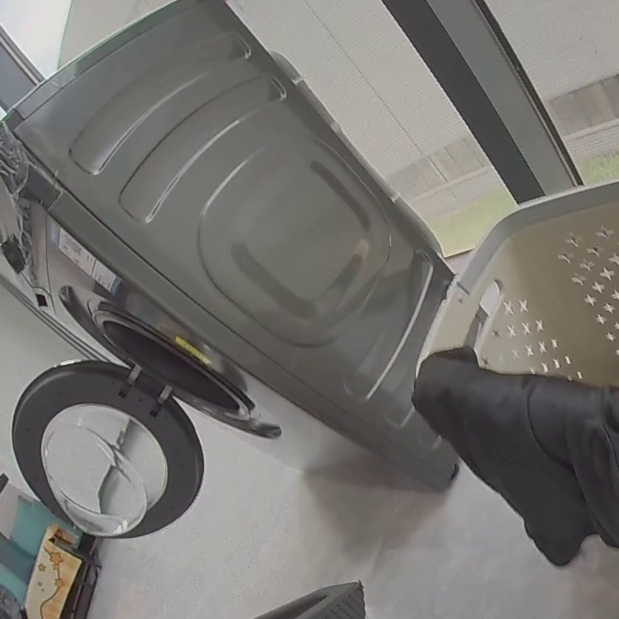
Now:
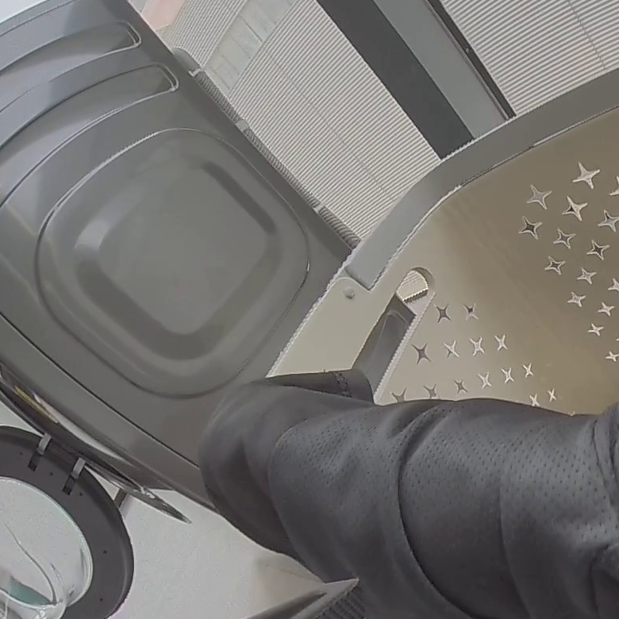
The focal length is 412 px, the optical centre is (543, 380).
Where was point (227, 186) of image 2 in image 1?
[330, 183]
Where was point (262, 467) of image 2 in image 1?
[459, 398]
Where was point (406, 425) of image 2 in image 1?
[526, 385]
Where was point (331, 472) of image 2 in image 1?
[495, 401]
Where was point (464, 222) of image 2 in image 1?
[524, 249]
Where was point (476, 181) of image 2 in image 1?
[533, 226]
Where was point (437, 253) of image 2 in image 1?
[506, 269]
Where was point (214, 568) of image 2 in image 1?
[258, 481]
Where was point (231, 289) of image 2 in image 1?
[338, 266]
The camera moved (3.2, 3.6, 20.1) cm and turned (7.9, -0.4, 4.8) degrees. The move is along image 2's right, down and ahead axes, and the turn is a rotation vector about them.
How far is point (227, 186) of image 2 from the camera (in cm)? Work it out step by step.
Same point in image 1: (330, 183)
Lens distortion: too large to triangulate
Depth ~ 38.4 cm
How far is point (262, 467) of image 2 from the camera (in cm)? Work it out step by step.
Same point in image 1: (459, 398)
Lens distortion: too large to triangulate
Depth ~ 12.4 cm
